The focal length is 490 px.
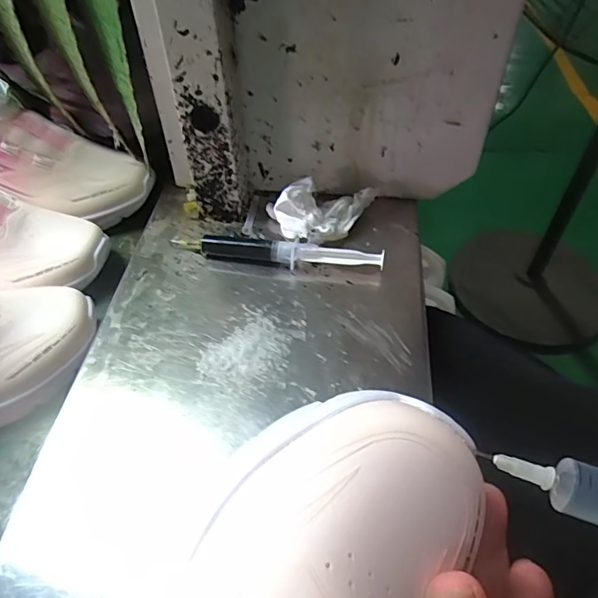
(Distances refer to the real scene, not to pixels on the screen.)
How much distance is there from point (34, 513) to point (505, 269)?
115.5 cm

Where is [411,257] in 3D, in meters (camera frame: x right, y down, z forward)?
(0.092, -0.034, 0.401)

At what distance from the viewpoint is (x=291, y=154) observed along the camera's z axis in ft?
1.379

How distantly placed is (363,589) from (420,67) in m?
0.335

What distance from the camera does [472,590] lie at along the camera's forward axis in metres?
0.143

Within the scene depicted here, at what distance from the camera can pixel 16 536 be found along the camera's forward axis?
266 millimetres

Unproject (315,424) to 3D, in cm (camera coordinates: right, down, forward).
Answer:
(0.6, 4.2, 16.7)

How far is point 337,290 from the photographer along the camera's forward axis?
0.375m

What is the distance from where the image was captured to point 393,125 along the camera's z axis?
0.389 metres

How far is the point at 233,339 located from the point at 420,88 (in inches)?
9.00

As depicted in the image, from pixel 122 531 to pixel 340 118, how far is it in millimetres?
322

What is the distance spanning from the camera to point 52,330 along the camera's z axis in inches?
13.29

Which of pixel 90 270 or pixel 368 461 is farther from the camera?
pixel 90 270

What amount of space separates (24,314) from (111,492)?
0.140 m

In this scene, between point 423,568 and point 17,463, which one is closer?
point 423,568

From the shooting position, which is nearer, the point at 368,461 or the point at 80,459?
the point at 368,461

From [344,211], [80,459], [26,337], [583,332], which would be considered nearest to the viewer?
[80,459]

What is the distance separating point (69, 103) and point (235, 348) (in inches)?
14.30

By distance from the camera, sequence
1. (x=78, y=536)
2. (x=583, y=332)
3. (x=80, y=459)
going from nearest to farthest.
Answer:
(x=78, y=536)
(x=80, y=459)
(x=583, y=332)

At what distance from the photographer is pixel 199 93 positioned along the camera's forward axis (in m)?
0.344

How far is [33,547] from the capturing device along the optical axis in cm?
26.3

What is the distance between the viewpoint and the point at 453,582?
0.475 feet

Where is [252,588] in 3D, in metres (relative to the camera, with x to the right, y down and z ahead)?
(-0.013, 0.078, 0.132)
